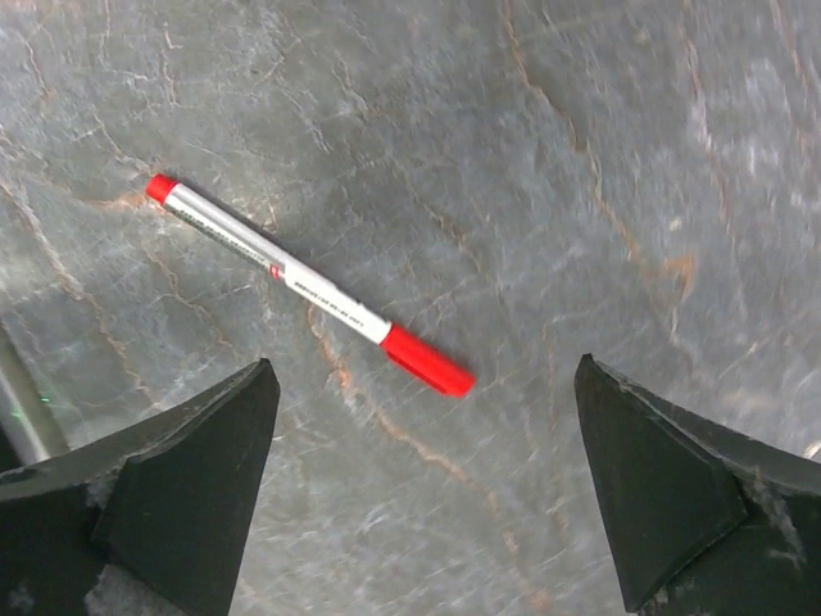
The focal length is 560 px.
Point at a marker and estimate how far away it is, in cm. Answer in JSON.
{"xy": [421, 359], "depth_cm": 22.2}
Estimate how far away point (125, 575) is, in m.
0.07
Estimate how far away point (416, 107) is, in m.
0.20
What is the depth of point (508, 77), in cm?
20.0
